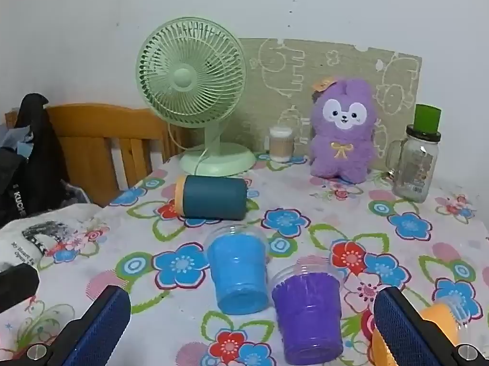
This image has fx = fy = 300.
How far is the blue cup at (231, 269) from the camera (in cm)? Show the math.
Actual size ~ 5.9 cm
Opposite edges: (210, 271), (266, 268)
Apparent size = sqrt((266 - 210)**2 + (271 - 268)**2) = 56 px
Distance = focal length * actual size / apparent size = 300 * 5.9 / 56 = 31.6 cm
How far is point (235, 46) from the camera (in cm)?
45.6
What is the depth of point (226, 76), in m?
0.480
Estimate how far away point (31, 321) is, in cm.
26.6
